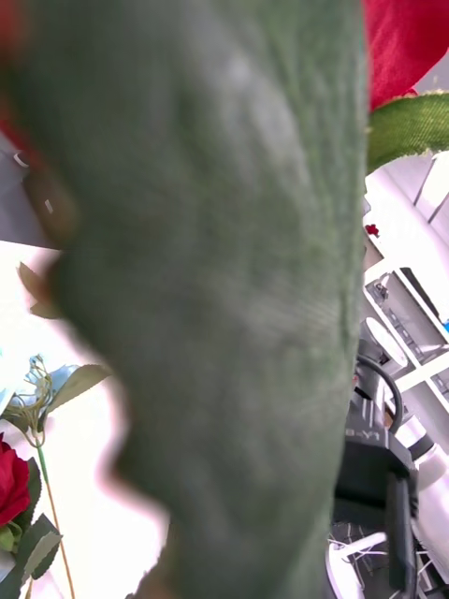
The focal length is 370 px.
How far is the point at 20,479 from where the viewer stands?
31.3 cm

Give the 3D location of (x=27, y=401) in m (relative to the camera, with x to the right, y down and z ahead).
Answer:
(-0.192, 0.101, 0.359)

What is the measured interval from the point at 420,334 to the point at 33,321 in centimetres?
544.6

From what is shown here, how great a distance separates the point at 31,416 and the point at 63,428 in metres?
0.099

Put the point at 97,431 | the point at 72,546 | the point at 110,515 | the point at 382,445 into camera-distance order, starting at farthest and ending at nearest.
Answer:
the point at 97,431 > the point at 110,515 > the point at 72,546 > the point at 382,445

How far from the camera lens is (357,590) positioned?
248.7 centimetres

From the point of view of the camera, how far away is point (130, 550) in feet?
1.395

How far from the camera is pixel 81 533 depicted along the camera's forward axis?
1.271 feet

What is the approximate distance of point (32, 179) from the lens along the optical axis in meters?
2.183

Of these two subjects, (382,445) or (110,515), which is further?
(110,515)

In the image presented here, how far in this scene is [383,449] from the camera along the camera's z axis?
0.223 metres

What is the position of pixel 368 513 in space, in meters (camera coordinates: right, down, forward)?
(0.094, 0.138, 0.235)

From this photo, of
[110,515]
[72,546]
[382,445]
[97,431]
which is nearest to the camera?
[382,445]

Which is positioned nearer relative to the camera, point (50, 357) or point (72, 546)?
point (72, 546)

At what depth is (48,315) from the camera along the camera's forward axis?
542 mm

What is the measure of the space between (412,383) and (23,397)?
539.0cm

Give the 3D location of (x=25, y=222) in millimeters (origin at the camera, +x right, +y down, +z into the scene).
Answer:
(-1056, -416, 1956)

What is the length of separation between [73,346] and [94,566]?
0.935 feet

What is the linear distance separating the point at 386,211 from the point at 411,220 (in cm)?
36.8

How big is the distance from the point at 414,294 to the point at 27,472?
18.360 ft

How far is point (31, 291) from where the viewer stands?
0.542 meters

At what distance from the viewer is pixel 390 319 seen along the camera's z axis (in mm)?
5189
